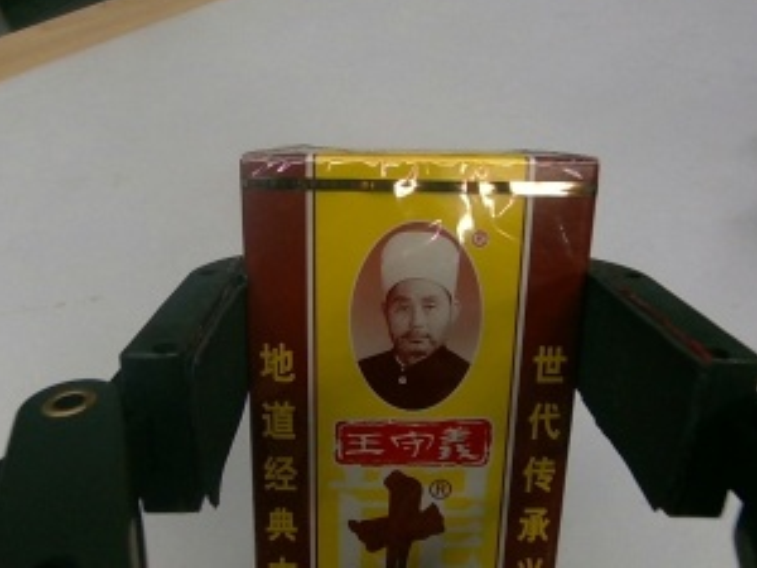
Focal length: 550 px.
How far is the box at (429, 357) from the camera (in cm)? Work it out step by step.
Physical size ≈ 5.3 cm
Edges: (251, 357), (574, 357)
Apparent size = 574 − 251 = 323 px
Distance = focal length × physical size ÷ apparent size = 550 × 5.3 ÷ 323 = 9.0 cm
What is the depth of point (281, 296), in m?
0.088
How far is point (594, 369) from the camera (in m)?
0.087
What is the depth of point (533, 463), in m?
0.094
